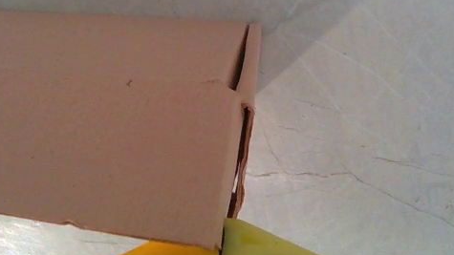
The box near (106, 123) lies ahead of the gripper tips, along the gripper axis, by 1.2 centimetres.
